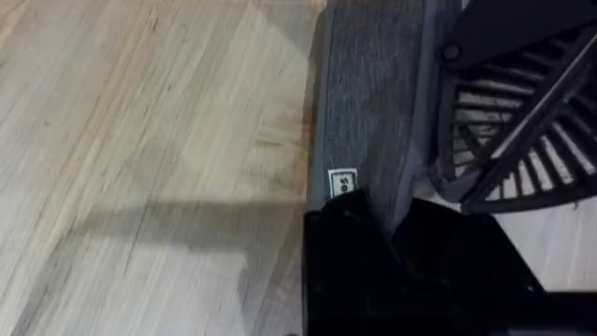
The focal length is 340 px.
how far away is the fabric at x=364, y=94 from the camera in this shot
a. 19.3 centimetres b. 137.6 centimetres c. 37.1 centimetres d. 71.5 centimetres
a

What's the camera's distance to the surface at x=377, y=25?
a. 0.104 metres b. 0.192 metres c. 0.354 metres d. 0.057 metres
b

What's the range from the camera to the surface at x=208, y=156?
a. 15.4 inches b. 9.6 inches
b

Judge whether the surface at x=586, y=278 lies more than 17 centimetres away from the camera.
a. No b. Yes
b

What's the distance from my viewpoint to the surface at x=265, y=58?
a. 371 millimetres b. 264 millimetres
b

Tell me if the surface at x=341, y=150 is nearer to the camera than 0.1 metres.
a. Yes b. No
b

